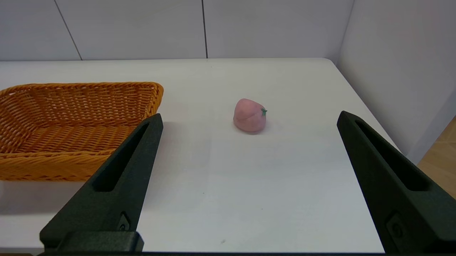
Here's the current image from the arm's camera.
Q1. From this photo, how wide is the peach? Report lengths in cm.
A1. 5.5 cm

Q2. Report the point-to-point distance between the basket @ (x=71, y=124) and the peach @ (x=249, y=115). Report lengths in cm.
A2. 32.5 cm

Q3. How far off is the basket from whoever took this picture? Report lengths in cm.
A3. 41.8 cm

